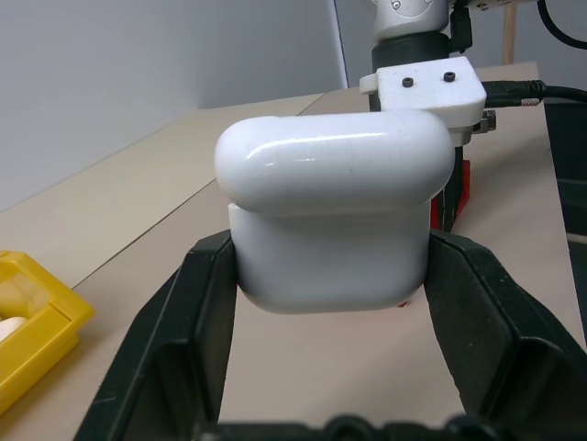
Operator: how far away is the case at (x=334, y=210) from the camera in this shot
Roughly is fine.
Robot: 76 millimetres
Operator: Compute the depth of point (x=415, y=159) in camera coordinates. Roughly is fine.
Robot: 70 millimetres
Operator: Of point (x=106, y=159) and point (x=165, y=306), which has the smaller depth?
Robot: point (x=165, y=306)
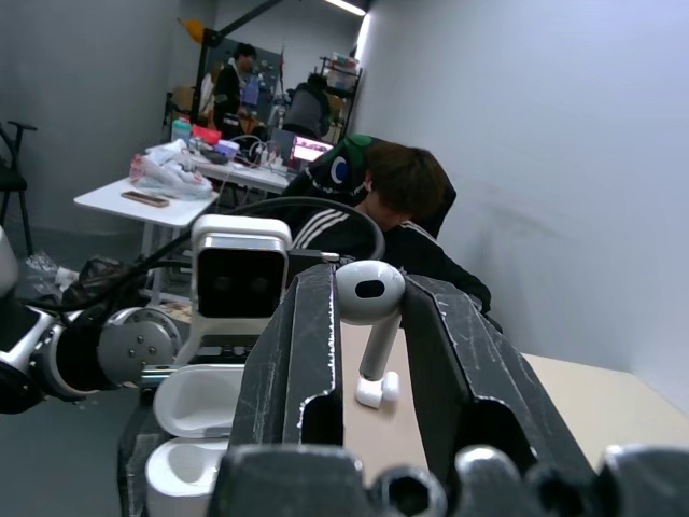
Operator: how far away is point (x=430, y=184) from the camera in this shot
Roughly is fine.
Robot: 1129 millimetres
Operator: Compute the depth of point (x=498, y=371) in camera coordinates. Roughly is fine.
Robot: 63 millimetres
Operator: Of the earbud at (x=368, y=306) and point (x=172, y=466), which has the smaller depth?
Robot: the earbud at (x=368, y=306)
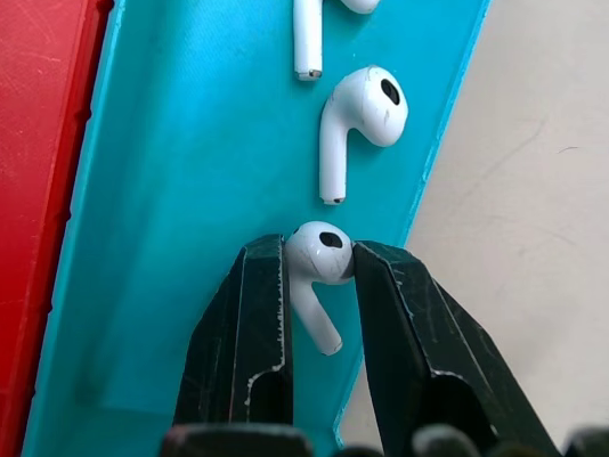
Operator: how far away is point (x=49, y=58) from the camera in this shot
Roughly is fine.
Robot: 86 millimetres
Operator: Compute the depth of the tray at (x=193, y=181) in camera coordinates. Roughly is fine.
Robot: 98 millimetres
Operator: Of point (x=368, y=328) and point (x=561, y=117), which has the smaller depth?
Robot: point (x=368, y=328)
